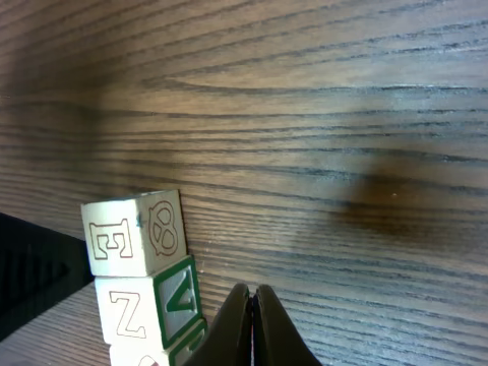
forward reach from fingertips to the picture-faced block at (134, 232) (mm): 33
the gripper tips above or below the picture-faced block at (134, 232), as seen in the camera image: below
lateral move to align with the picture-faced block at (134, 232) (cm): 4.4 left
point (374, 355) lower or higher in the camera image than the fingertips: lower
